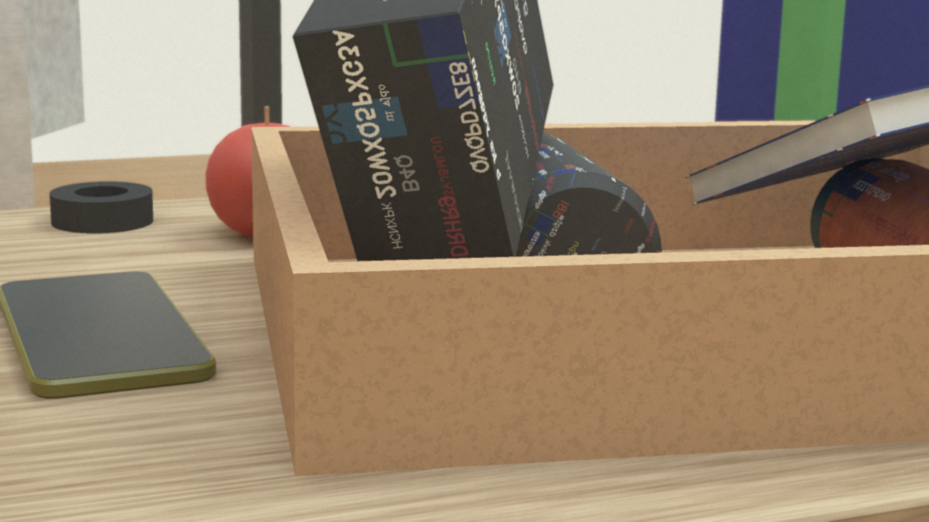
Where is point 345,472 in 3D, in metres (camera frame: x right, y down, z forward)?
(-0.043, 0.076, 0.517)

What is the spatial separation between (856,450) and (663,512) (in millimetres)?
100

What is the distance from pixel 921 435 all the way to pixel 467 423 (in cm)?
18.0

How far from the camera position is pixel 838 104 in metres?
3.606

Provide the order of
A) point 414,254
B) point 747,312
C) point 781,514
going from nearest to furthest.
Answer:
point 781,514 < point 747,312 < point 414,254

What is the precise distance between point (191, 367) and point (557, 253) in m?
0.166

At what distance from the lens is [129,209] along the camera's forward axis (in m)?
0.856

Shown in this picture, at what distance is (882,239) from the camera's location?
2.205ft

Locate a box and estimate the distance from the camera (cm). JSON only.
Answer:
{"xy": [429, 119], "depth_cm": 55.2}

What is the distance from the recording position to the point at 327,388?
508 millimetres

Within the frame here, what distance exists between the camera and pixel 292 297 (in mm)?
500

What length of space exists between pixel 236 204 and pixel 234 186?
0.033 ft

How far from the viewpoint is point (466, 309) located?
0.510 metres

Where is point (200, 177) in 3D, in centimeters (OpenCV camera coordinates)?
(-87.7, -27.6, 479.1)

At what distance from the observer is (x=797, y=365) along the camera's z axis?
1.772ft

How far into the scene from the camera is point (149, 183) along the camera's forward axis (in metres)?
4.685

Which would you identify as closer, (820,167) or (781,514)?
(781,514)
